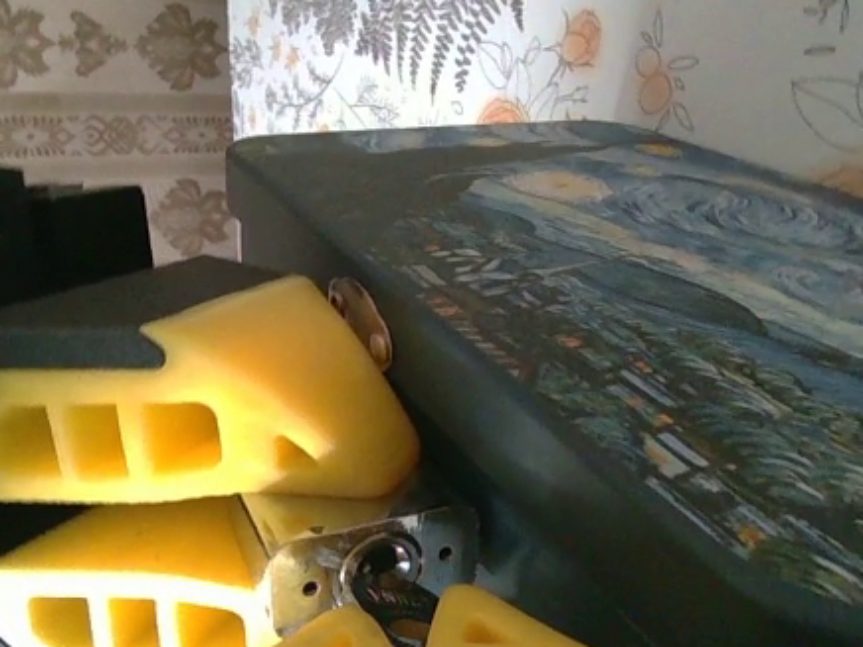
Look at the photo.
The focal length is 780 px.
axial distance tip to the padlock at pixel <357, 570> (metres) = 0.011
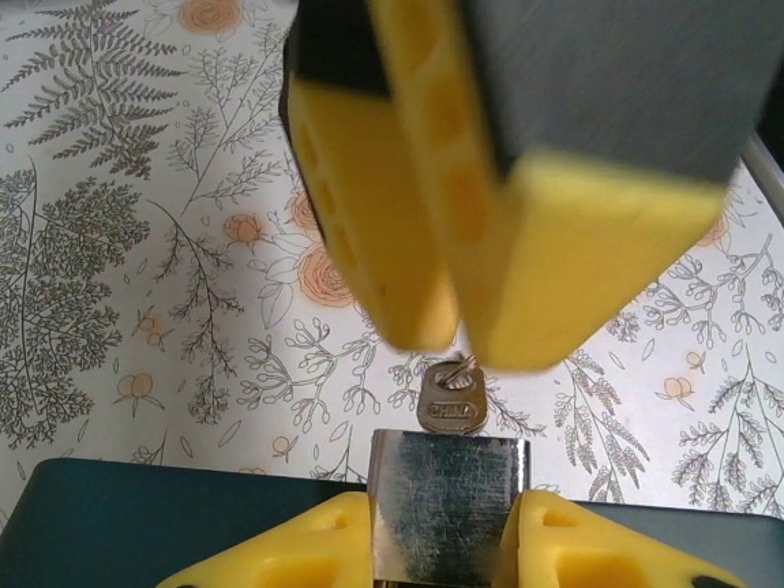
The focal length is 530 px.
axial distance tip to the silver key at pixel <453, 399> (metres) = 0.018
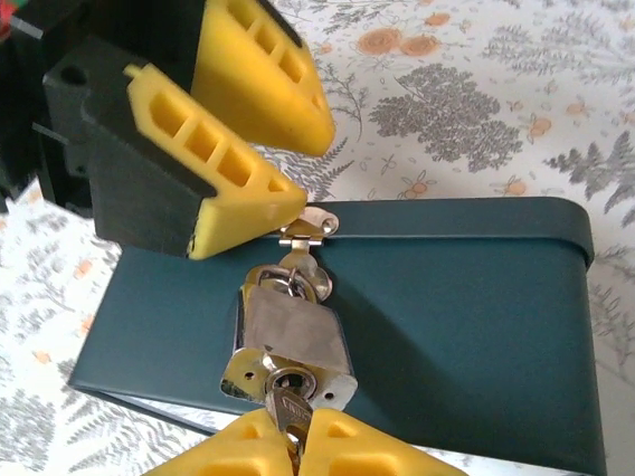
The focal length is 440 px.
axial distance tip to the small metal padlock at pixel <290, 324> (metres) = 0.023
